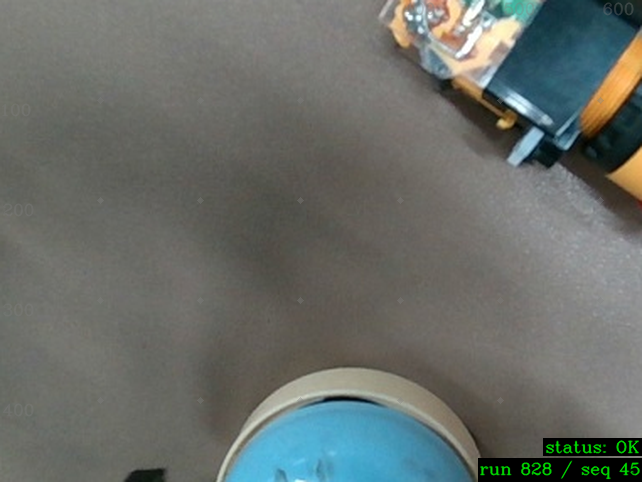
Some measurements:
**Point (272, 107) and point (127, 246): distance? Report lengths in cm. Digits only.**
4.7

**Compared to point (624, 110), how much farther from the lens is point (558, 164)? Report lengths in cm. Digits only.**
2.9

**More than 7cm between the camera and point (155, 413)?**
yes

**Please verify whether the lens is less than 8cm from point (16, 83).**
no

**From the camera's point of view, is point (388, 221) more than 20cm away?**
no

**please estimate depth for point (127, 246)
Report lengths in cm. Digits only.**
15.8

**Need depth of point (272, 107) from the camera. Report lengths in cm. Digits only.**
14.8

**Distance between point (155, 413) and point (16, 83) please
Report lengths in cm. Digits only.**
8.4

